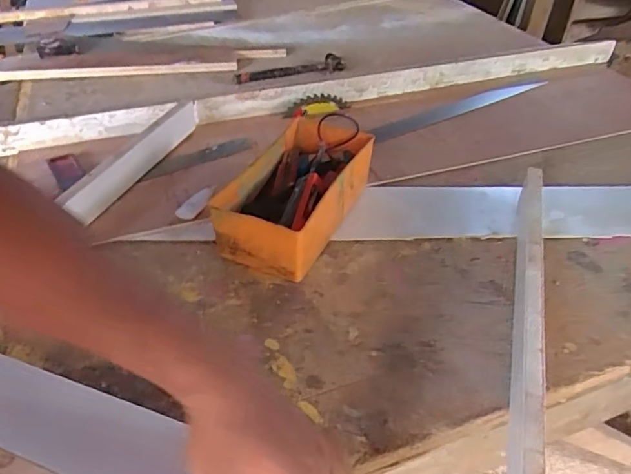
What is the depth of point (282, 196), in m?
0.625
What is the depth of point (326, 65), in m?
1.085
